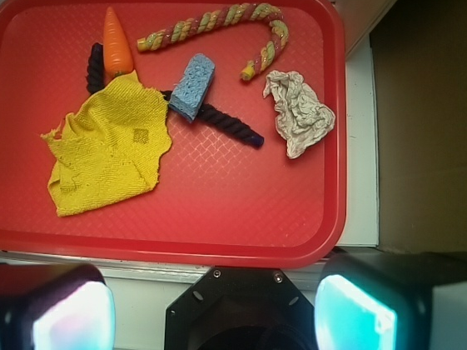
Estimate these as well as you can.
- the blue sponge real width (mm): 27
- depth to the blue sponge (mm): 260
